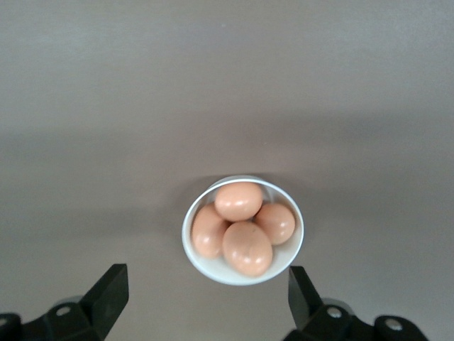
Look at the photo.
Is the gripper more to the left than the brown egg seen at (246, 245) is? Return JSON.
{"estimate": true}

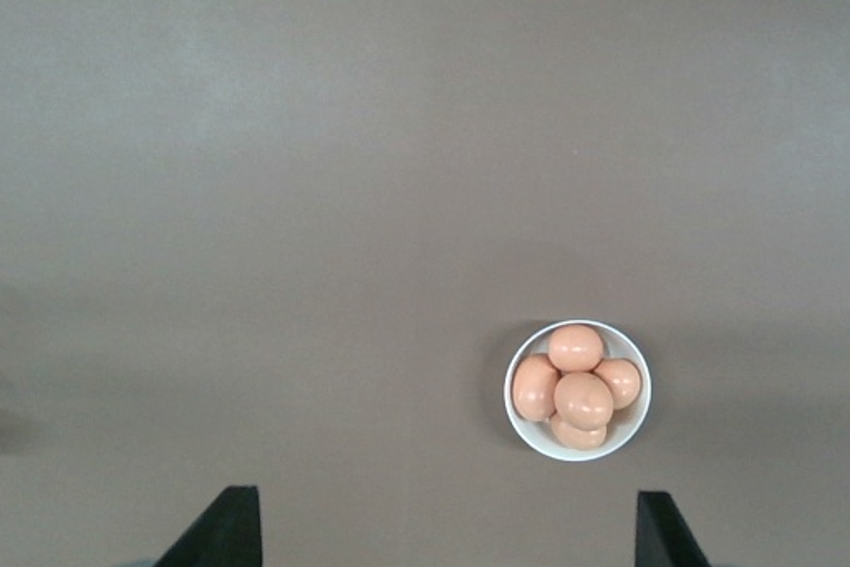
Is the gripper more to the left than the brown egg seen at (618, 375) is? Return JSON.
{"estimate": true}

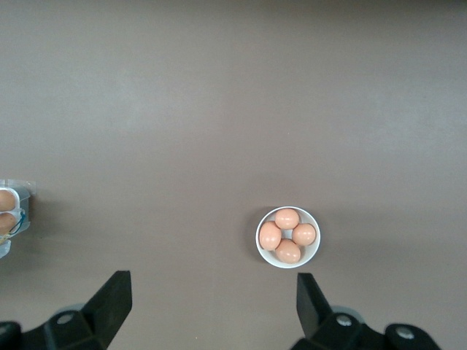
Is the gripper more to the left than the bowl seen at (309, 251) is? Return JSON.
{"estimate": true}

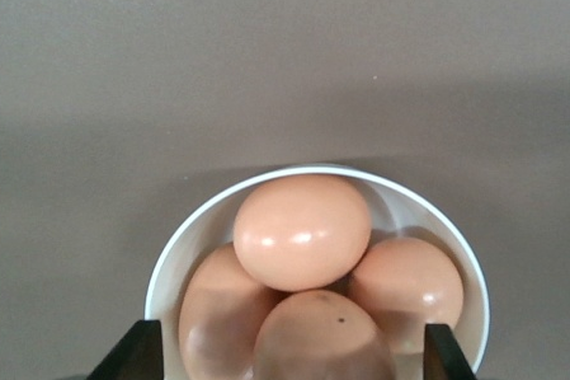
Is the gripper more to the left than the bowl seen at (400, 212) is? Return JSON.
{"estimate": true}

